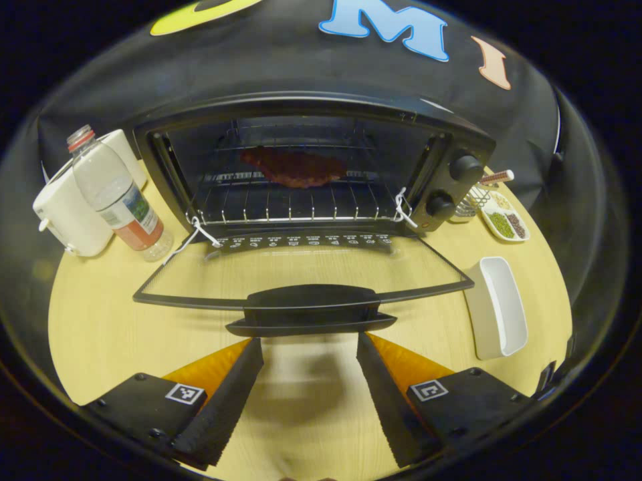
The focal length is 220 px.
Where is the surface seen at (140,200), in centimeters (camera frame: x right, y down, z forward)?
(-20.4, -5.4, 17.6)

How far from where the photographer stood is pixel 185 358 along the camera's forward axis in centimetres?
15.9

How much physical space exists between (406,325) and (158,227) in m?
0.330

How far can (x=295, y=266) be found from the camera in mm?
241

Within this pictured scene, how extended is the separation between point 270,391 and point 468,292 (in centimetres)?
26.9

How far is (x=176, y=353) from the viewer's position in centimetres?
15.9

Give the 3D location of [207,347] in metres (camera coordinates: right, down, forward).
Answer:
(-0.115, 0.125, 0.173)

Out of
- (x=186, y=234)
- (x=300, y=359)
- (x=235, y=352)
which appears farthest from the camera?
(x=186, y=234)

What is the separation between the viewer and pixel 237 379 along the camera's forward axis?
0.268 feet

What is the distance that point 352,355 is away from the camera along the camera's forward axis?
0.611 feet

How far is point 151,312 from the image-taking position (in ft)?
0.599

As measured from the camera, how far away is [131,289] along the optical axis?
0.194 metres

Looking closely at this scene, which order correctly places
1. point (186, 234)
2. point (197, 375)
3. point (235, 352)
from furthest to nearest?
point (186, 234) > point (235, 352) > point (197, 375)

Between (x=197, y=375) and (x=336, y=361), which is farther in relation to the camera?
(x=336, y=361)

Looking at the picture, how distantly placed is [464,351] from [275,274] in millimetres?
262

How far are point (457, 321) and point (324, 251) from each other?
0.659ft

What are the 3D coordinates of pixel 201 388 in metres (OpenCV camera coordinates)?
(-0.053, 0.077, 0.063)

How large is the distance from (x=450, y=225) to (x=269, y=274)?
0.298 meters

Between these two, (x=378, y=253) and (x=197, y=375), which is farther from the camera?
(x=378, y=253)

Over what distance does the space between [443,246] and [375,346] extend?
23.2 centimetres

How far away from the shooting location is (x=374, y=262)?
0.827 ft

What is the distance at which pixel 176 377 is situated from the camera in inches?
2.62

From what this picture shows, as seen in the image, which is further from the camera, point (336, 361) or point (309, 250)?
point (309, 250)
